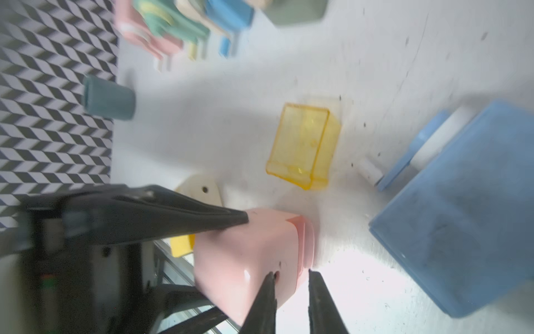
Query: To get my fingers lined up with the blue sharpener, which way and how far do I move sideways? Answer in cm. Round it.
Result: Right: 7 cm
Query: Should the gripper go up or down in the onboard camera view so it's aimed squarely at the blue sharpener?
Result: Up
